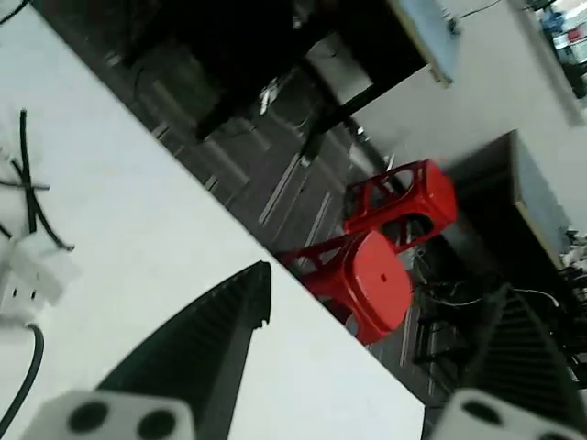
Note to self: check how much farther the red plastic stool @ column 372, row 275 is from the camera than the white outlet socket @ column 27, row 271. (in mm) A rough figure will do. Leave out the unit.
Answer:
971
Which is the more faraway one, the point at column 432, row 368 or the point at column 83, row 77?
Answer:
point at column 432, row 368
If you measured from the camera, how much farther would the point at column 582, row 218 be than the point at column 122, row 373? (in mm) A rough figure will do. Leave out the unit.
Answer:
2019
